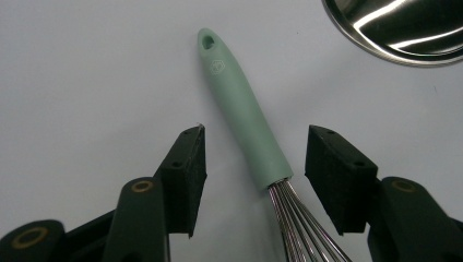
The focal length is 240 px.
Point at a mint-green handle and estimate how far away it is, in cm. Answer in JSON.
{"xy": [271, 168], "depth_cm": 13.3}
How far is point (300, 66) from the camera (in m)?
0.183
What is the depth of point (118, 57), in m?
0.184
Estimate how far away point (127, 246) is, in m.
0.048
